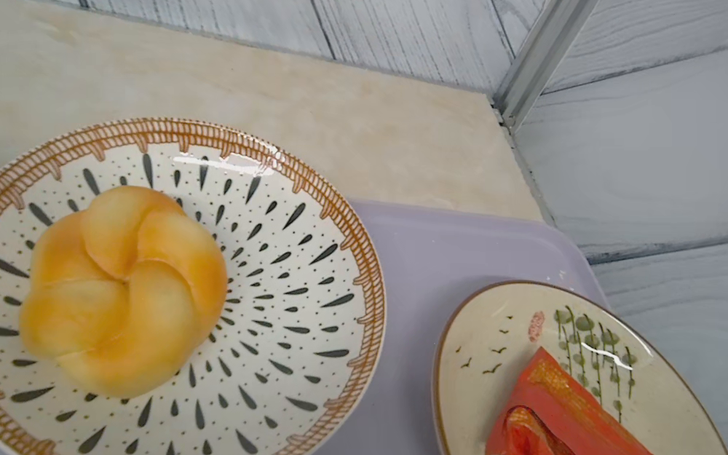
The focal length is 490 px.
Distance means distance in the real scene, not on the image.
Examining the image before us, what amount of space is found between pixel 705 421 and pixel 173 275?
299mm

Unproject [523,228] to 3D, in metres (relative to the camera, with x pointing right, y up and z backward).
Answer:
(0.125, -0.002, -0.396)

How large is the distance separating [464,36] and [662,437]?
1.140 feet

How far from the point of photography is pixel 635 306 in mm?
374

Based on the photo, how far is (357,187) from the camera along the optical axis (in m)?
0.362

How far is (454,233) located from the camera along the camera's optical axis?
1.208ft

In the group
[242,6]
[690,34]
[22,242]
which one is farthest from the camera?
[242,6]

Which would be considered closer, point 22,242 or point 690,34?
point 22,242

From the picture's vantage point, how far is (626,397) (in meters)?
0.300

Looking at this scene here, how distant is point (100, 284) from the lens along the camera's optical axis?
20.4cm

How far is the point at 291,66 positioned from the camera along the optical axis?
42.9 centimetres

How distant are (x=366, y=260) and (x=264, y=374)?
7.7 centimetres

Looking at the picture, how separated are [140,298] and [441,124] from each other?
12.82 inches

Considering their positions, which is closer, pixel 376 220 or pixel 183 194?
pixel 183 194

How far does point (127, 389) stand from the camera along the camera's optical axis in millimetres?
200

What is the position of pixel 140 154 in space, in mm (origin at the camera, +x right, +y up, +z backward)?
(-128, 38, -273)

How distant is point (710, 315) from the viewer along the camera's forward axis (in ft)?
1.092
